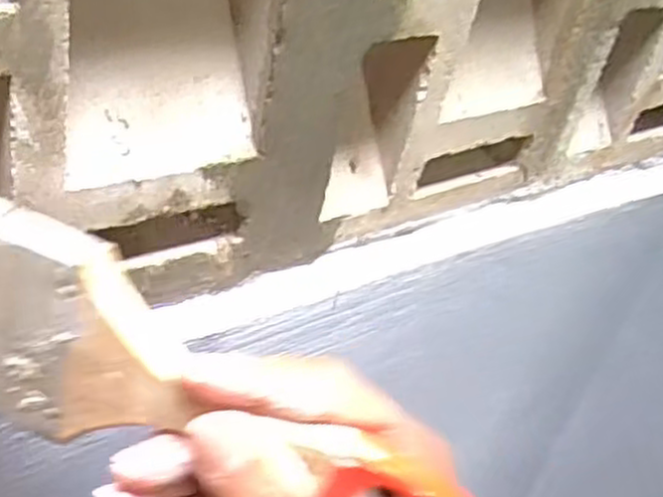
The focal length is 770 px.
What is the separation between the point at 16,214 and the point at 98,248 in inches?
1.09

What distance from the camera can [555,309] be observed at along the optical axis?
0.67 m

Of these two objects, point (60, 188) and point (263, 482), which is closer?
point (263, 482)

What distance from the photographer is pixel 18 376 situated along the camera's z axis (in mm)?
231

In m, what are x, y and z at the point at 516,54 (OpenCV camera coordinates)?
(0.094, -0.103, 0.445)

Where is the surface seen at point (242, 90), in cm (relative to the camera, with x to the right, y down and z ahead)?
(-3.9, -6.6, 32.7)

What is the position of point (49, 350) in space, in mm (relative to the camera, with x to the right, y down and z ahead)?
(-86, 31, 223)

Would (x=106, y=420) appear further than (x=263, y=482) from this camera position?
Yes

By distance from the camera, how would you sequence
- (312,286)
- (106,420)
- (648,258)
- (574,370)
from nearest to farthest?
(106,420)
(312,286)
(648,258)
(574,370)

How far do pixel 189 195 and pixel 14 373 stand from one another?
0.11 metres

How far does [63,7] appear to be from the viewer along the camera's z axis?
242 millimetres

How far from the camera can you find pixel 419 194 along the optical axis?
431 mm

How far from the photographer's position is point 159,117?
0.30m

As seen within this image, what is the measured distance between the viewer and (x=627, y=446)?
70.4cm

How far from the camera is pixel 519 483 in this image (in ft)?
2.50

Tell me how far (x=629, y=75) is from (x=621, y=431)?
1.078ft

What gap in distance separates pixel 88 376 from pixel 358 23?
18.7cm

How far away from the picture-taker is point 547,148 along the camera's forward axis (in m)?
0.48

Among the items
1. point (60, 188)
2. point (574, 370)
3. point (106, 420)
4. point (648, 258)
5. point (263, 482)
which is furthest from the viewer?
point (574, 370)

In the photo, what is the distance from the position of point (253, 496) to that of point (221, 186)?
0.504 feet

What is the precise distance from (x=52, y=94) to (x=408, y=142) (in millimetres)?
192

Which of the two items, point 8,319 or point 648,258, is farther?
point 648,258

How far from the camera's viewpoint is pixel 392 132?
39.9cm
